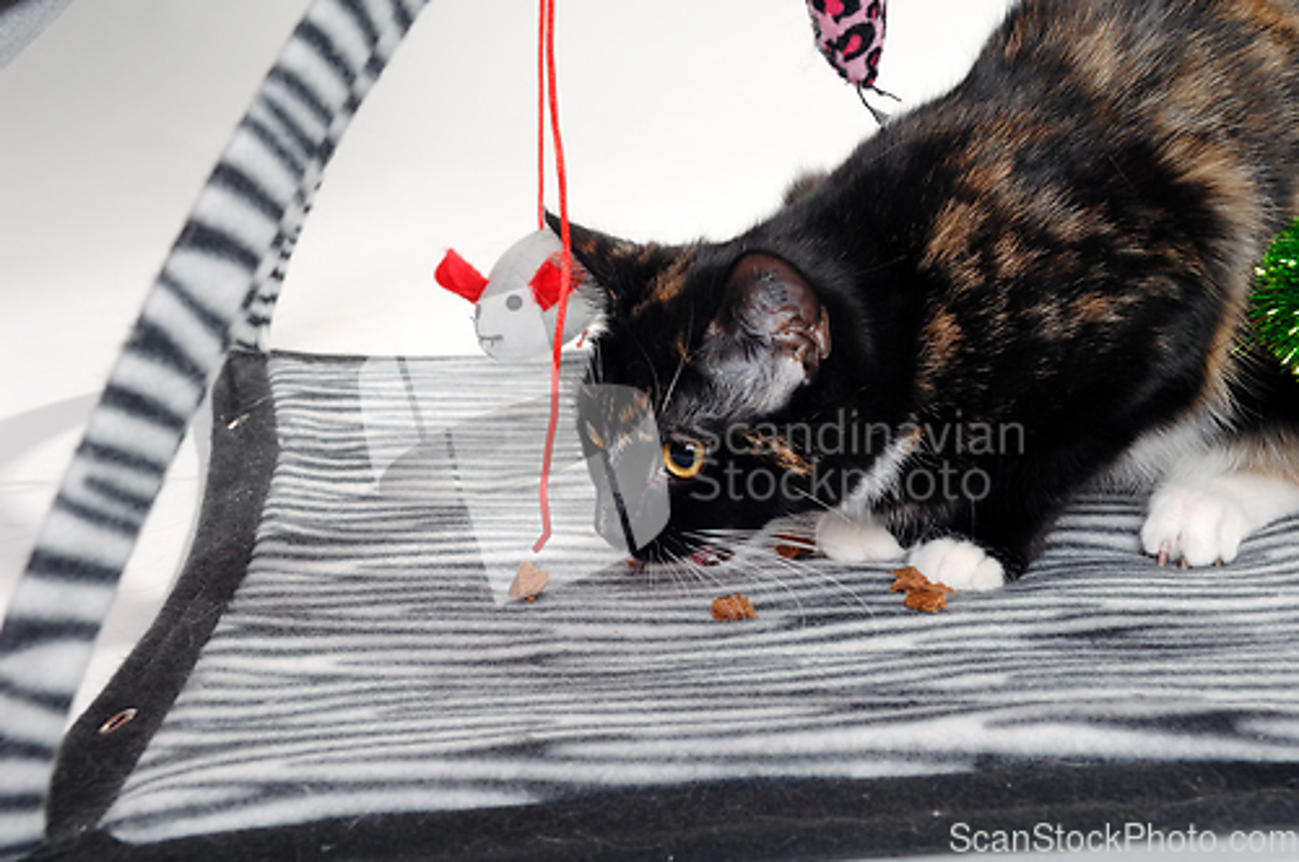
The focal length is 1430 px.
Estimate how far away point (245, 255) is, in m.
0.309
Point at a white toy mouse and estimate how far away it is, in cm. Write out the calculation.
Pixel: (518, 297)
Edge pixels: (437, 271), (593, 320)
Size in pixels = √((593 - 437)² + (320 - 271)²) = 164 px
Physical size ≈ 4.8 cm
Distance = focal length · physical size / size in pixels = 1430 · 4.8 / 164 = 41.9 cm
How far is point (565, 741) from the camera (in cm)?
32.8
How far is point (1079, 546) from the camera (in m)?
0.420
